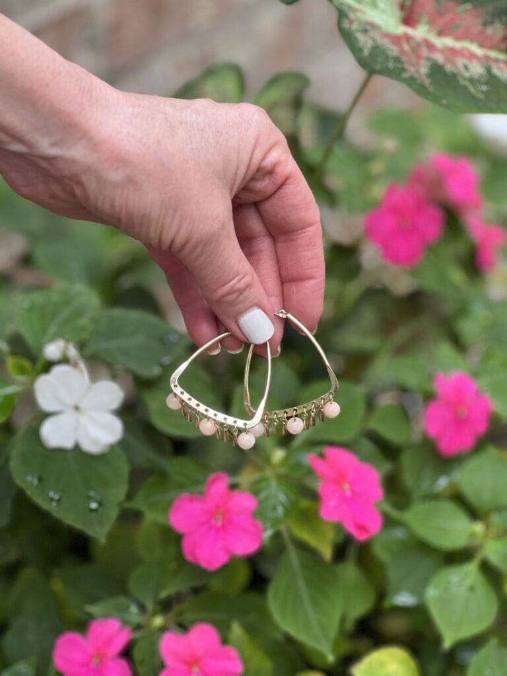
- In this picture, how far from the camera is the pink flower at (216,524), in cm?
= 55.7
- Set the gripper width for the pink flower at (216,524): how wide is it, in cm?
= 4.5
